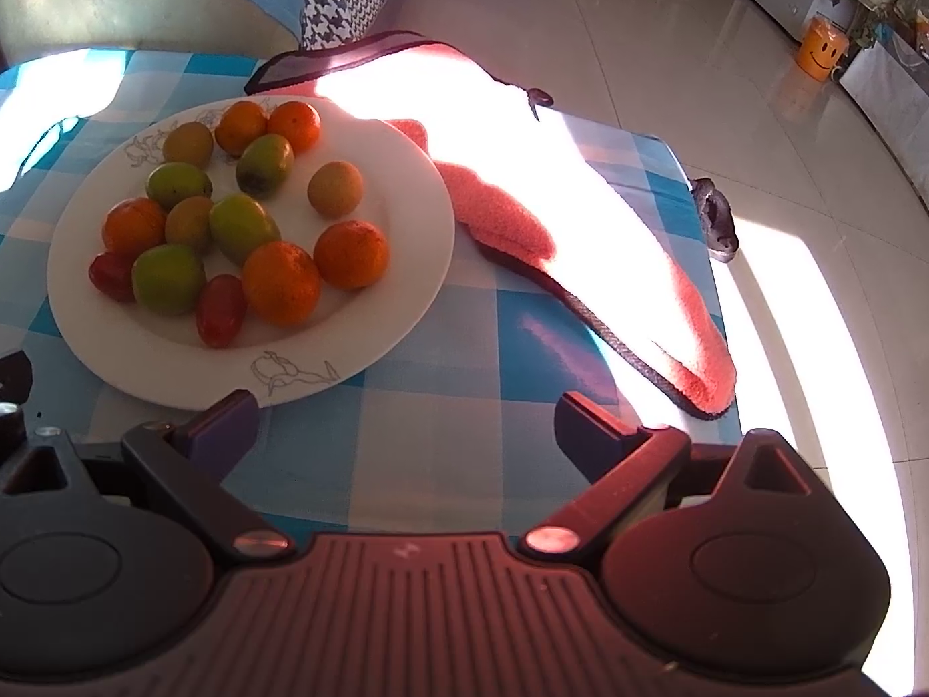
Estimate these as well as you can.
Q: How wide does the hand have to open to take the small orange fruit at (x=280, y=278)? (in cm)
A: 3.0 cm.
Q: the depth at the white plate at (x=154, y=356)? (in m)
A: 0.180 m.
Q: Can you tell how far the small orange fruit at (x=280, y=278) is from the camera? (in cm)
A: 18.6 cm.
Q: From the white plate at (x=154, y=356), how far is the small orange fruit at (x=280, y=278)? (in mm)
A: 62 mm.
